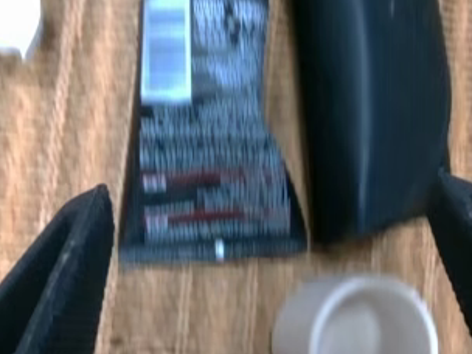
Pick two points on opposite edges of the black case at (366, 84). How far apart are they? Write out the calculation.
Physical size ≈ 6.3 cm
Endpoints: (302, 90), (448, 77)
Size in the image = √((448 − 302)² + (90 − 77)²) = 147 px
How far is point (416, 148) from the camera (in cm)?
20.1
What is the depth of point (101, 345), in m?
0.197
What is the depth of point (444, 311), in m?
0.239
